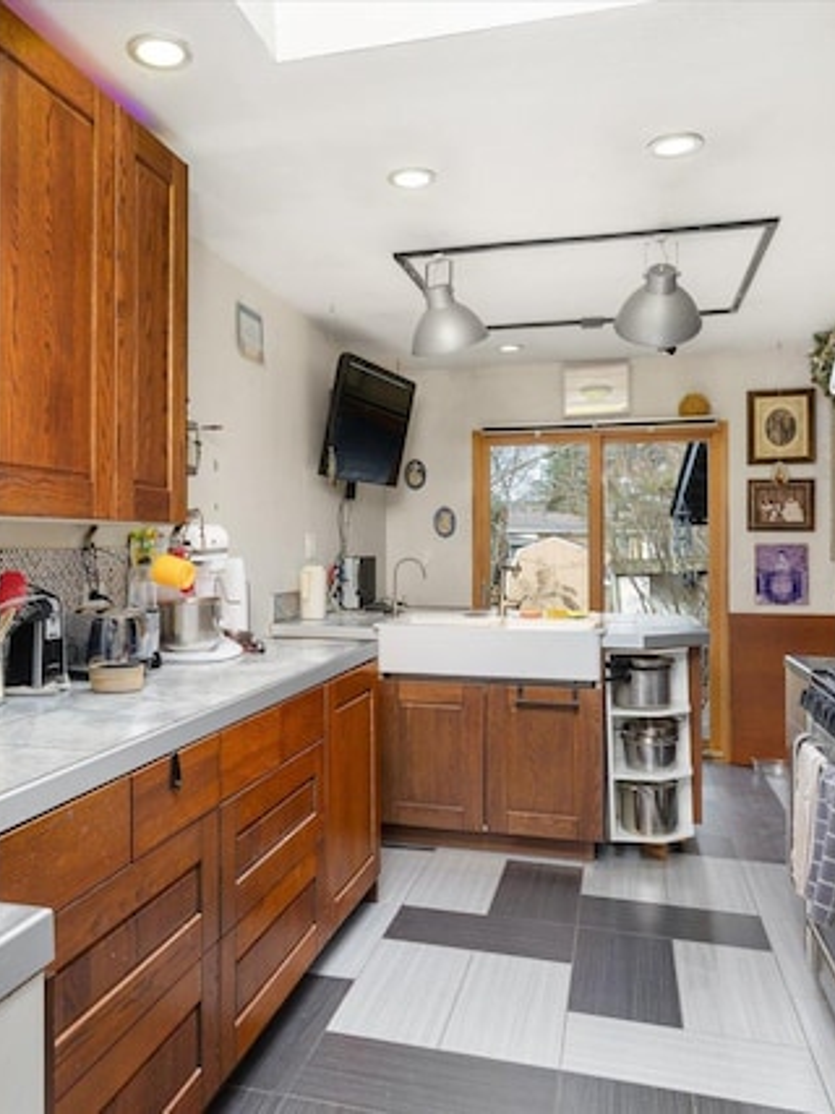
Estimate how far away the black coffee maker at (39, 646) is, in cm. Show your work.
Edge pixels: (32, 587), (36, 692)
Real size ≈ 23.5 cm
Size in the image = √((36 - 32)² + (692 - 587)²) = 105 px
Focal length ≈ 910 px
Depth = focal length × real size / size in the image = 910 × 23.5 / 105 = 203.7 cm
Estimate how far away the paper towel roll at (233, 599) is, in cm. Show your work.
Edge pixels: (234, 556), (235, 633)
Real size ≈ 26.4 cm
Size in the image = √((235 - 234)² + (633 - 556)²) = 77 px
Depth = focal length × real size / size in the image = 910 × 26.4 / 77 = 312.0 cm
